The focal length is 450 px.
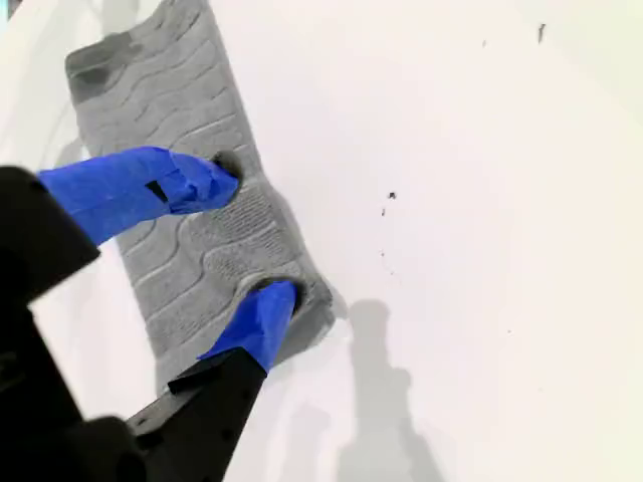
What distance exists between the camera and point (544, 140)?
0.176 meters

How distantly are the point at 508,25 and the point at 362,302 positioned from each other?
134mm

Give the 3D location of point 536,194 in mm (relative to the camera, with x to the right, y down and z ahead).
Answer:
(81, -18, 175)

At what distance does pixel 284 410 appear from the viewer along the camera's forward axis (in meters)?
0.216

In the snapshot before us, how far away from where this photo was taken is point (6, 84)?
0.414 meters

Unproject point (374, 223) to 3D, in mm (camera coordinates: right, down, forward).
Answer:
(23, -8, 211)

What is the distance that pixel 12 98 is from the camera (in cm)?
40.9

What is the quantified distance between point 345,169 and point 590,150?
0.104m

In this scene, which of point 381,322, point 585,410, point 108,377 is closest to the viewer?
point 585,410

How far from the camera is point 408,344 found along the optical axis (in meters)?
0.190

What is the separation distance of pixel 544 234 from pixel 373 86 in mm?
108

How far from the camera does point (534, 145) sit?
178mm

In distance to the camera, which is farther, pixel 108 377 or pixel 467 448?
pixel 108 377

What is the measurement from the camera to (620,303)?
0.153 meters

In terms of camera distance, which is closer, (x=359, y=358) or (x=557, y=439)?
(x=557, y=439)

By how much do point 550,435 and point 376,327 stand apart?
0.075 meters

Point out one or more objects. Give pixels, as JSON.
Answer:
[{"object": "towel", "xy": [171, 90]}]

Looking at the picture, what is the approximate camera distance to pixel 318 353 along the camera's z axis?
21.4 centimetres
